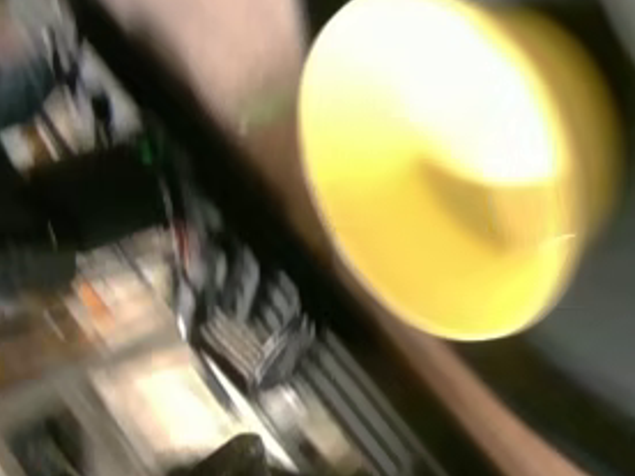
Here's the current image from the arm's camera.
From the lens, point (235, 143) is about 44.4 cm away.
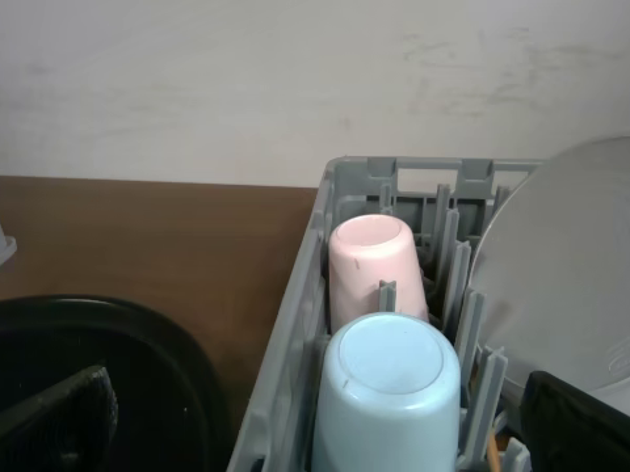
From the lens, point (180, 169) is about 66.6 cm away.
